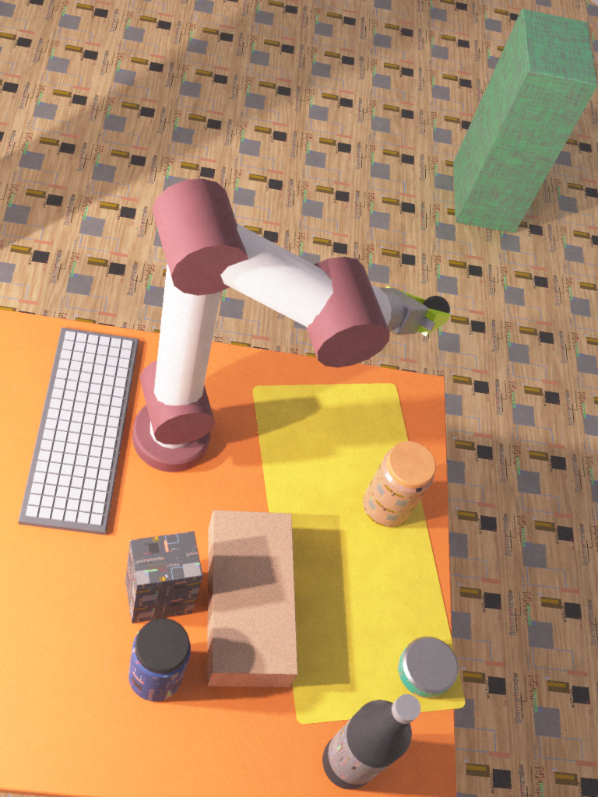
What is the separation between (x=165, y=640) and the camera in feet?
4.242

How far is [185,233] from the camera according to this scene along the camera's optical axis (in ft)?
3.736

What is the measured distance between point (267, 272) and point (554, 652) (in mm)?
1471

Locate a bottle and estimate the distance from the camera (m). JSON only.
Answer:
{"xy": [370, 742], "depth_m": 1.216}

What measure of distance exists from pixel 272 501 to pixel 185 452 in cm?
16.0

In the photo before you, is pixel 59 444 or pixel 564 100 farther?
pixel 564 100

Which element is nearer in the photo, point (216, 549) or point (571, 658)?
point (216, 549)

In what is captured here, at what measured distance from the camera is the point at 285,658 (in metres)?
1.391

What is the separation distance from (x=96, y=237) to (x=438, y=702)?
1.655 metres

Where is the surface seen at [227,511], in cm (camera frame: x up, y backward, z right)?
(-17.0, -149.0, -10.7)

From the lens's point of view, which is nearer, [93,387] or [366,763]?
[366,763]

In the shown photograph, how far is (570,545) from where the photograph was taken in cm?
244.0

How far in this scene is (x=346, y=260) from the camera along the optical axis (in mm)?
1223

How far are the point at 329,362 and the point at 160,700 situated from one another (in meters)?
0.541

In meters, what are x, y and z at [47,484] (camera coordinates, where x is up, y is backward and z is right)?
(-0.131, -1.517, -0.384)

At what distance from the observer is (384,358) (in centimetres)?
262.9

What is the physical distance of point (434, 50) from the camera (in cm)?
332.8

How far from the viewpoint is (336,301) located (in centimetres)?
119.1

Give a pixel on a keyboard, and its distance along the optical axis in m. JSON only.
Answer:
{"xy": [80, 433], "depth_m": 1.573}
